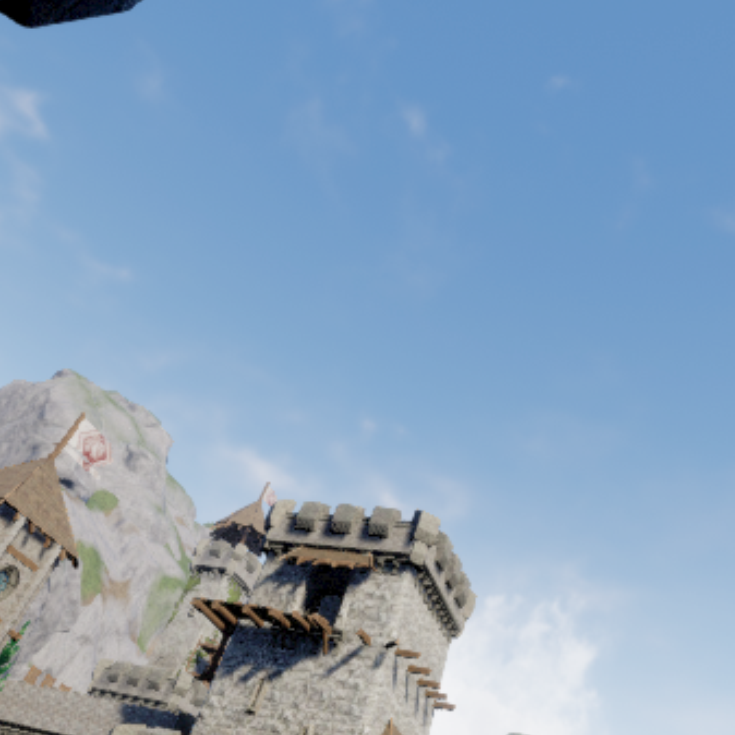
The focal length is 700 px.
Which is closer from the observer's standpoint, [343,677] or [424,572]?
[343,677]

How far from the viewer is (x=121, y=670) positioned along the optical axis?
246 ft

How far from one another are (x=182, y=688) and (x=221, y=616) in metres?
35.3

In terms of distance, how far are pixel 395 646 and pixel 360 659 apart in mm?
2064

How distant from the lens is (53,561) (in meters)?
45.8

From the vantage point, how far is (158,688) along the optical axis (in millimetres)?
72306

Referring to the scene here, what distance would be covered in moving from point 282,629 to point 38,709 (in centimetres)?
2332

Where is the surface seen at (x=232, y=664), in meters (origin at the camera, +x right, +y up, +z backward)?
(-7.22, -16.70, -40.93)

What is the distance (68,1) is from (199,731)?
41.2 metres

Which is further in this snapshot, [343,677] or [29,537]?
[29,537]

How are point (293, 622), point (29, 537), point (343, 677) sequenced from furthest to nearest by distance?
point (29, 537) → point (293, 622) → point (343, 677)

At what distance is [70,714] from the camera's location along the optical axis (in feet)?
167

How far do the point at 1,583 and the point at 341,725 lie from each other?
2182 cm

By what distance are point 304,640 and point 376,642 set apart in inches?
171

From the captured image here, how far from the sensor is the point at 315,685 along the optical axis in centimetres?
3824

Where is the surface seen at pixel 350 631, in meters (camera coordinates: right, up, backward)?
(-0.63, -14.74, -39.70)

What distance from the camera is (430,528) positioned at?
41.9 m

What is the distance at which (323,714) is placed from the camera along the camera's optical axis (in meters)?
37.0

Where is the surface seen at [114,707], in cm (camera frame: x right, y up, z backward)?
(-1657, -2299, -5018)

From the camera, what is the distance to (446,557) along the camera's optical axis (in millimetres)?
43464

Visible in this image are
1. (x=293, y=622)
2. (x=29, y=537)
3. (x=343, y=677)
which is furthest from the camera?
(x=29, y=537)

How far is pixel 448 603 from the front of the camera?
45338 mm
